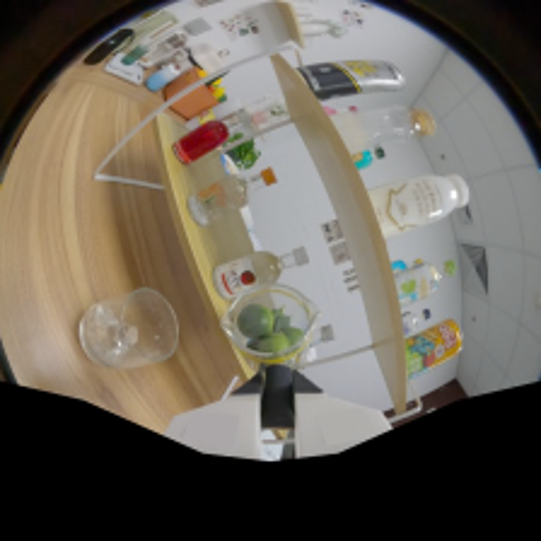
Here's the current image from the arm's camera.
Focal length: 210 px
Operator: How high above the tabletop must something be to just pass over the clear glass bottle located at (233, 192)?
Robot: Its top is 0.248 m up.
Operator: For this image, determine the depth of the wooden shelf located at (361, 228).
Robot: 0.192 m.
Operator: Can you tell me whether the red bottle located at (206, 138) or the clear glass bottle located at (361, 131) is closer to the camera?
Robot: The clear glass bottle.
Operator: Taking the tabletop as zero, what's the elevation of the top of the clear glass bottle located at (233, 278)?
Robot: Its top is 0.252 m up.
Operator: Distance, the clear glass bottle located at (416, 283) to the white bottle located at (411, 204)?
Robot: My estimate is 0.080 m.
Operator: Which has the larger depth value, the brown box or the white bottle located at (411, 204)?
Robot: The brown box is more distant.
